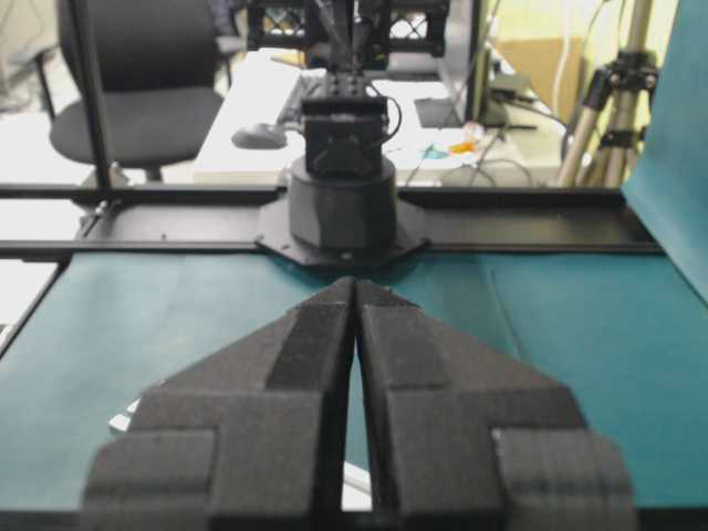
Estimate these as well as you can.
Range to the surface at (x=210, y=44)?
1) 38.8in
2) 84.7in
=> 2) 84.7in
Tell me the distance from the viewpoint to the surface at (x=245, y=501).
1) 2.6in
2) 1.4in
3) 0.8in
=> 1) 2.6in
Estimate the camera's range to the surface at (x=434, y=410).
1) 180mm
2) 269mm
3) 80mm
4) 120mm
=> 3) 80mm
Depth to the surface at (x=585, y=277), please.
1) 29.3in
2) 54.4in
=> 1) 29.3in
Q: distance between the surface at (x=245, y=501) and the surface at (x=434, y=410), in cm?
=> 2.4cm
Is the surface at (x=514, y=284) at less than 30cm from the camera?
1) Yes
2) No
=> 2) No
